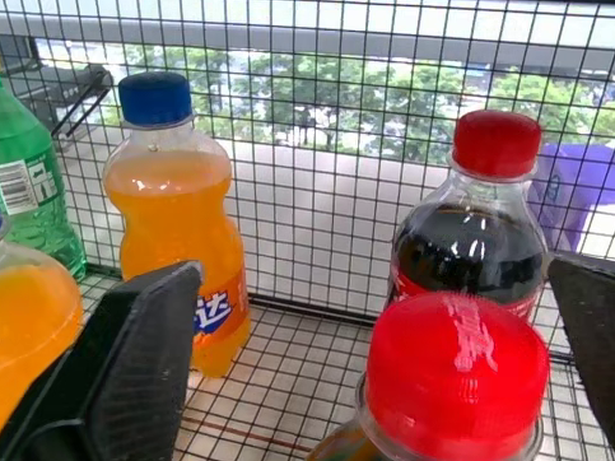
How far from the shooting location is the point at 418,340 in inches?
3.01

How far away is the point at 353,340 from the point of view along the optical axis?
31.4 centimetres

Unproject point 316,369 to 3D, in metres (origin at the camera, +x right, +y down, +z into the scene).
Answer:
(0.005, 0.081, 0.288)

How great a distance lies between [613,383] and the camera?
80mm

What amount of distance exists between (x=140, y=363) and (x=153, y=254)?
0.614 feet

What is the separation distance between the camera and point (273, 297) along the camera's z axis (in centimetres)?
33.8

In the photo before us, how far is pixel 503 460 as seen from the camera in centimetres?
7.5

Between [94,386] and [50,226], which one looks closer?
[94,386]

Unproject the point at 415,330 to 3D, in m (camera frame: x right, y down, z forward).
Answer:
(0.017, 0.016, 0.078)

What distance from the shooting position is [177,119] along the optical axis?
230 mm

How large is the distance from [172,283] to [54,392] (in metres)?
0.030

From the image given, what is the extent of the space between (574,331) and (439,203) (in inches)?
4.09

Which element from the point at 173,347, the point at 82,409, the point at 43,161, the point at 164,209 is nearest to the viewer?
the point at 82,409

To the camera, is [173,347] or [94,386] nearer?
[94,386]

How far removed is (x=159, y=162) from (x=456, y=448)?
18.8 centimetres

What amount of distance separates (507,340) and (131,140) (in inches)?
7.84

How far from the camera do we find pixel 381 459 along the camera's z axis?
0.292ft

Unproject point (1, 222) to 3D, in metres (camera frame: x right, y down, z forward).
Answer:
(-0.094, -0.003, 0.153)

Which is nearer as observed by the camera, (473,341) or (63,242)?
(473,341)

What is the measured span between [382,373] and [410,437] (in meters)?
0.011

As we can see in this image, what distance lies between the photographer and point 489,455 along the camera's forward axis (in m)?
0.074

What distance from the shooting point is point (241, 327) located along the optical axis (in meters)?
0.304

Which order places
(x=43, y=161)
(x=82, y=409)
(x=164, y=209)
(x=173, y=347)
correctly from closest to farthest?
1. (x=82, y=409)
2. (x=173, y=347)
3. (x=164, y=209)
4. (x=43, y=161)
